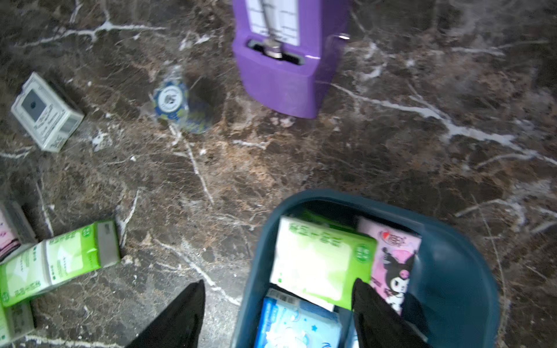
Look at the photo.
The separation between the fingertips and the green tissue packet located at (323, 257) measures 6.2 centimetres.
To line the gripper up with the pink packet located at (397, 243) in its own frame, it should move 10.3 centimetres to the right and 3.2 centimetres down.
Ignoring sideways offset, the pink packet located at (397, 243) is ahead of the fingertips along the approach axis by 6.4 centimetres.
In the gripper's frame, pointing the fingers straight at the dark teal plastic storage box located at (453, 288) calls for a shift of 13.5 centimetres to the right and 4.9 centimetres down.
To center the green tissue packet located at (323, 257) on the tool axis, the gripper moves 3.5 centimetres to the right and 2.7 centimetres down.
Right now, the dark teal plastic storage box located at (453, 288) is 14.9 centimetres from the gripper tips.
